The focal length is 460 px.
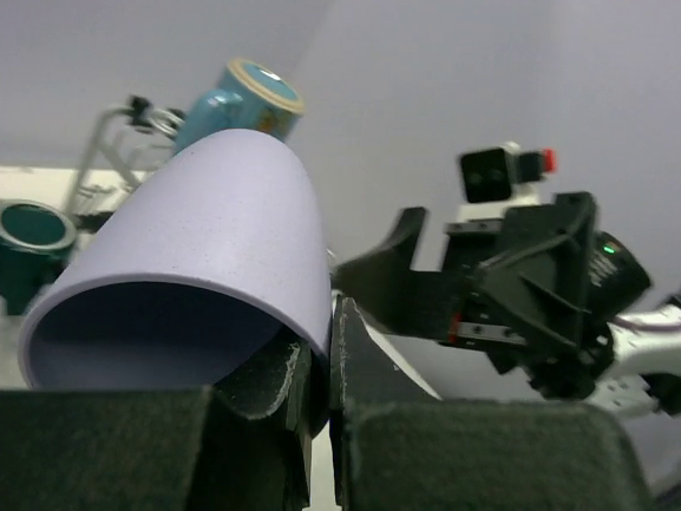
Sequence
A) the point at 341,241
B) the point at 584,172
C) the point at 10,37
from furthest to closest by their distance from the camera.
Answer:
1. the point at 341,241
2. the point at 584,172
3. the point at 10,37

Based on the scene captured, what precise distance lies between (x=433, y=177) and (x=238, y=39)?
441mm

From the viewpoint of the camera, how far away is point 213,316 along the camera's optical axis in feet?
0.57

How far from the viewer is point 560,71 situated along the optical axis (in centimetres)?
75.5

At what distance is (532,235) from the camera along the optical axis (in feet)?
0.88

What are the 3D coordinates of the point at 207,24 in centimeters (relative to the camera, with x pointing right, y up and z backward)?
(-22.3, 38.8, -76.8)

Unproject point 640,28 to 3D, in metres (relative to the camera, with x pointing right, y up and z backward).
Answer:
(0.464, 0.350, -0.692)

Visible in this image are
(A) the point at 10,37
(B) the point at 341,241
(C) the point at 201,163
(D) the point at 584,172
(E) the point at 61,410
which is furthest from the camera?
(B) the point at 341,241

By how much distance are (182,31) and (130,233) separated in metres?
0.76

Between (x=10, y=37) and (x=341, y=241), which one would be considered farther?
(x=341, y=241)

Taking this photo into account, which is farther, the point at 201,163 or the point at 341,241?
the point at 341,241

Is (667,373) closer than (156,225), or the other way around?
(156,225)

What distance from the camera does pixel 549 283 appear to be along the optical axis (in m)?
0.26

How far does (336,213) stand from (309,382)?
904 mm

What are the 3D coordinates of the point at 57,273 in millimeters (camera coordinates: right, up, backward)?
(-273, -17, -445)

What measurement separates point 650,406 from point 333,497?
0.39 meters

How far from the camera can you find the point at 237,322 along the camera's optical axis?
0.573 ft

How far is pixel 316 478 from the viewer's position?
1.913 ft

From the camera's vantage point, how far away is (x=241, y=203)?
0.13 metres

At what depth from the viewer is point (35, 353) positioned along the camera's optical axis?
112 mm

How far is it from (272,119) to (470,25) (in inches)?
22.45

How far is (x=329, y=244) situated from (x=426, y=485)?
99.3 cm

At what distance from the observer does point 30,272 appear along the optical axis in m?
0.43
